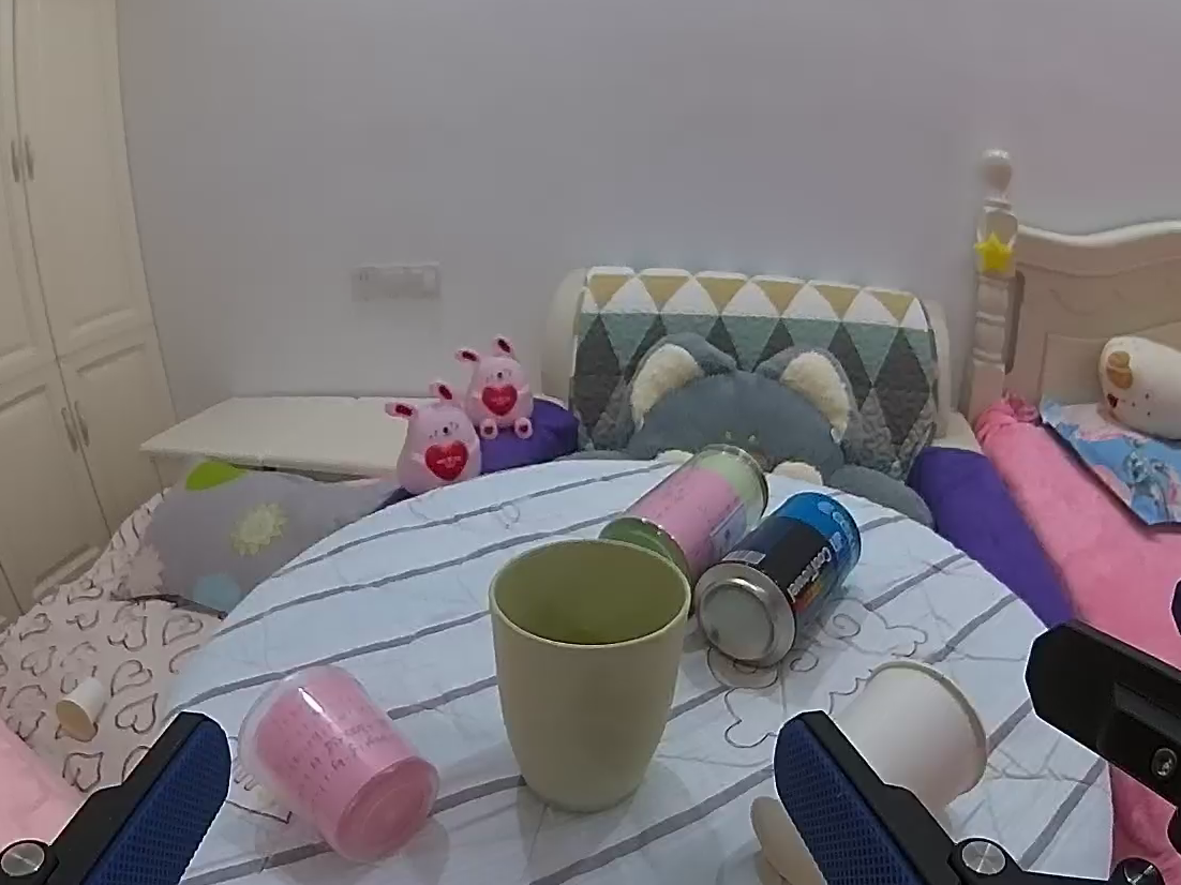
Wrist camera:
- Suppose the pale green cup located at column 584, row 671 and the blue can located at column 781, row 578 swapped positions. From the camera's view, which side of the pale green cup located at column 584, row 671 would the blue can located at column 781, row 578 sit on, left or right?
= left
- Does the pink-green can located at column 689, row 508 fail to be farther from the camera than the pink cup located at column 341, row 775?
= no
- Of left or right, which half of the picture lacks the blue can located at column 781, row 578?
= left
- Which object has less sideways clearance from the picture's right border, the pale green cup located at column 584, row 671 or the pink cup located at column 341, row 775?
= the pale green cup
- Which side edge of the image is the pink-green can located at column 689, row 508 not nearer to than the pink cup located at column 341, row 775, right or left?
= left
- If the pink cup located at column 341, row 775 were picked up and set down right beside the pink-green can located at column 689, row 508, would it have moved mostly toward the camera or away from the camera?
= away from the camera
